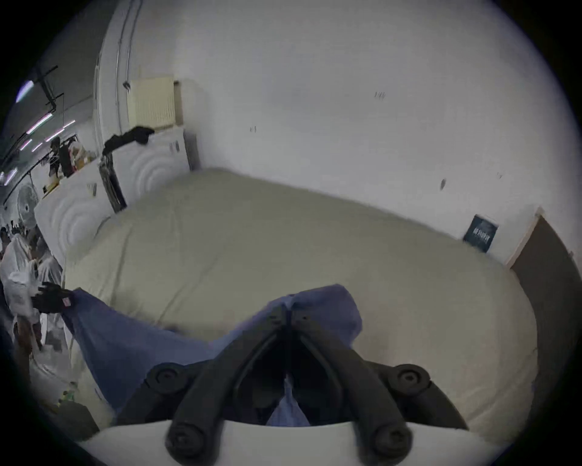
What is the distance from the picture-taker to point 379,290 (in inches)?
13.95

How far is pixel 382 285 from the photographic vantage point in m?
0.365

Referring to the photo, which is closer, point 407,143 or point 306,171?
point 407,143

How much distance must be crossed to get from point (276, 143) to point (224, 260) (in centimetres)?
67.2

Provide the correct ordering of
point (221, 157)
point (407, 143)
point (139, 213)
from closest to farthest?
1. point (407, 143)
2. point (139, 213)
3. point (221, 157)

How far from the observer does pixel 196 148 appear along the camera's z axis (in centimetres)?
115.9

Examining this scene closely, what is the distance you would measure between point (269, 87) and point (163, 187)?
2.747 ft

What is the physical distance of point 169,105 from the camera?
86.7 cm

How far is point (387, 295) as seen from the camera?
13.51 inches

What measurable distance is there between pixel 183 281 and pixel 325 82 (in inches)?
34.36

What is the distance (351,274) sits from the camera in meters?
0.397

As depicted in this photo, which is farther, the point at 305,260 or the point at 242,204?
the point at 242,204

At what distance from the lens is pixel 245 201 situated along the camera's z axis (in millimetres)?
681

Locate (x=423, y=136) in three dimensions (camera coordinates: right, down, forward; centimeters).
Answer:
(51.0, -37.1, 46.6)

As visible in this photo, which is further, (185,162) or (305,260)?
(185,162)

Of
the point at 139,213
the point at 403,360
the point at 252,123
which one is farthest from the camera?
the point at 252,123

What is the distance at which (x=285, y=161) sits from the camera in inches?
33.38

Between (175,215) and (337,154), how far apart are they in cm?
73.0

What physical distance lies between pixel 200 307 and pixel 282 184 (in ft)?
2.241

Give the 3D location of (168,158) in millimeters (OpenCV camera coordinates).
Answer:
(-858, -523, 934)

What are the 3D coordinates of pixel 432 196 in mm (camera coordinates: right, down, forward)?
(598, -156, 558)

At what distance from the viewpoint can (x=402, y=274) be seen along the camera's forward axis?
391 millimetres

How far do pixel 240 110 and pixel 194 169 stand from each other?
30.33 inches
